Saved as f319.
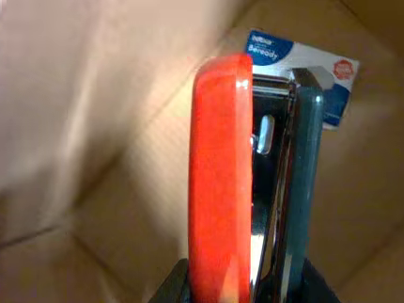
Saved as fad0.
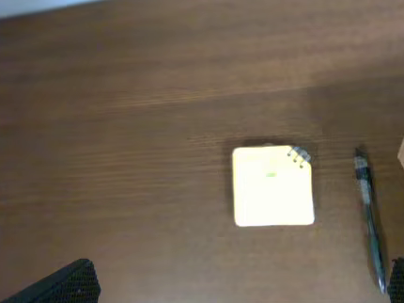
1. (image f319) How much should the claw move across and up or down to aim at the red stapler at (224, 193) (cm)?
0.4cm left, 4.1cm up
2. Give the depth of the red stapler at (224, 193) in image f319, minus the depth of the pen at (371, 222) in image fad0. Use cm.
-25.2cm
